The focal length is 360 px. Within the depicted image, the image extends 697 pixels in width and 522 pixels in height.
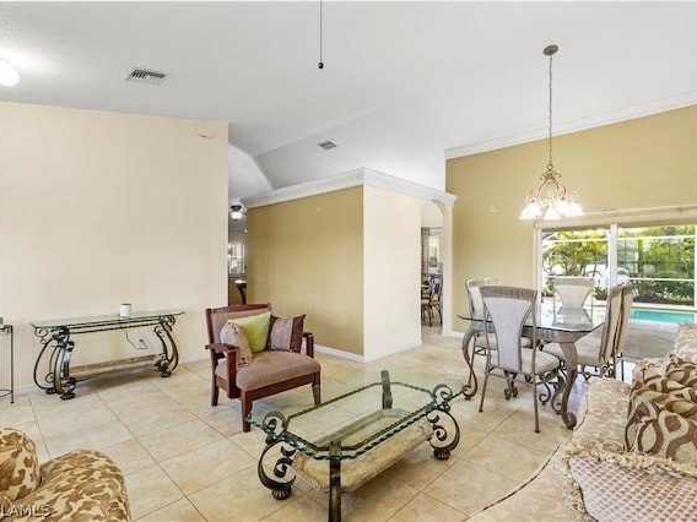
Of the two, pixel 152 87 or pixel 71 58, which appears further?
pixel 152 87

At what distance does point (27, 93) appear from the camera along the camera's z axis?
11.8ft

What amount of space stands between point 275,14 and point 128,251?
3092 mm

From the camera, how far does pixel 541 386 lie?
378 cm

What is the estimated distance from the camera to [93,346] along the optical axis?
161 inches

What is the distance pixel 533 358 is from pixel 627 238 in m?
3.14

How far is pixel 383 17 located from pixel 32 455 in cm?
360

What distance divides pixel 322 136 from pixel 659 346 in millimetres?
5826

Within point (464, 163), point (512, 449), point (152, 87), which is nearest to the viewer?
point (512, 449)

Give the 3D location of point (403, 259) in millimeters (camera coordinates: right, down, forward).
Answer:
(817, -28, 5264)

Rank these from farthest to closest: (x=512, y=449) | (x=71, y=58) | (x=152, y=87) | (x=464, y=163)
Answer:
(x=464, y=163) > (x=152, y=87) > (x=71, y=58) > (x=512, y=449)

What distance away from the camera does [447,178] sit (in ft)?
20.8

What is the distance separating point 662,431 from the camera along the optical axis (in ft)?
3.17

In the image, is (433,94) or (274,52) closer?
(274,52)

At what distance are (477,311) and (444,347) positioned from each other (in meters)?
1.35

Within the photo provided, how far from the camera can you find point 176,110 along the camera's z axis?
4.40 m

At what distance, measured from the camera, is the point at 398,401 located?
8.24 ft

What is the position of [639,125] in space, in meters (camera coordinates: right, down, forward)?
(3.75, -1.74, 4.50)

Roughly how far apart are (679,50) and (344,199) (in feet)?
12.8

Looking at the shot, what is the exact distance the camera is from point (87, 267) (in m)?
4.05

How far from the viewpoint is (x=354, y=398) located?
8.37ft

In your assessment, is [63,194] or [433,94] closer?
[63,194]

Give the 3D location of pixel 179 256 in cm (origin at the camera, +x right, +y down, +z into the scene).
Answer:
(-216, -6, 463)
